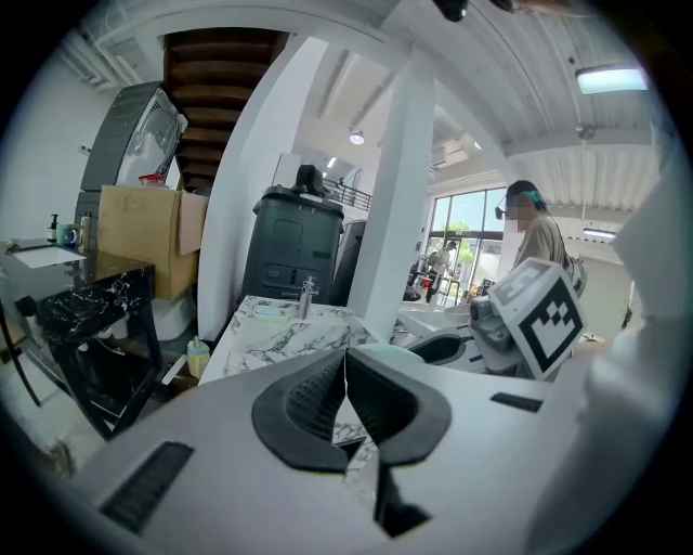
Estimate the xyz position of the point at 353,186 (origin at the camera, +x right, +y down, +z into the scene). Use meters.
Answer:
(0.342, -3.468, 6.126)

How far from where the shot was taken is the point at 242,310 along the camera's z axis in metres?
0.444

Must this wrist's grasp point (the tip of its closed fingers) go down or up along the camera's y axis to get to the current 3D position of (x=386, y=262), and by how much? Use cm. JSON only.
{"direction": "up", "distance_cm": 10.1}

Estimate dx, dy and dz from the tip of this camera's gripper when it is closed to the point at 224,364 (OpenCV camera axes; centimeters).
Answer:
(-22.2, 11.1, 11.8)

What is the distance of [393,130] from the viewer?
779 mm

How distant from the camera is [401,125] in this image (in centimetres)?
70.8

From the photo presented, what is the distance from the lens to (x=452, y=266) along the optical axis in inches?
230.05

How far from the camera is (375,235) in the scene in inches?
32.65

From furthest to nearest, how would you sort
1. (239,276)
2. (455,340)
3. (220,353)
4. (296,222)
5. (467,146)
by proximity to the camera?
(467,146) > (239,276) > (296,222) > (220,353) > (455,340)

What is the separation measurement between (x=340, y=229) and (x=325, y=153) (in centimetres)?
559.3

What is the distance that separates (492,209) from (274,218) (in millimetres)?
7188

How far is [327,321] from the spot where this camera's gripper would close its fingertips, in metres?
0.546

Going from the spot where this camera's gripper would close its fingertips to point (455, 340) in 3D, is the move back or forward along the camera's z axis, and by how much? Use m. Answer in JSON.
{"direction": "forward", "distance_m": 0.038}

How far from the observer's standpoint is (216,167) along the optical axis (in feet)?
5.328

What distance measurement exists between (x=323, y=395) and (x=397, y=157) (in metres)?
0.961

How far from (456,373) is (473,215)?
24.506ft

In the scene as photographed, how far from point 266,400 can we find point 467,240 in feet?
23.934

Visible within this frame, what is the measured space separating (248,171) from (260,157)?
254 mm

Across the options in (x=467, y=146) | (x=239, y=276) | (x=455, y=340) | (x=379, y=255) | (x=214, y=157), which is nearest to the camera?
(x=455, y=340)

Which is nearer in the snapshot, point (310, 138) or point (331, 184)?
point (310, 138)

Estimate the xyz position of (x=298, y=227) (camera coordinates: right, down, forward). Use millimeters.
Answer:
(-265, -259, 885)

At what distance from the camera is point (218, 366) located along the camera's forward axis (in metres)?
0.215

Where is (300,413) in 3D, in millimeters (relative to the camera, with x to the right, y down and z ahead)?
(-21, 68, 62)

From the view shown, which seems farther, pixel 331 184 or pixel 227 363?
pixel 331 184

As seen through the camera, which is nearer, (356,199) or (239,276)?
(239,276)

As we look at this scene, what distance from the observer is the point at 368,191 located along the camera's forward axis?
624.9cm

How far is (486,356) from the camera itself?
0.099 meters
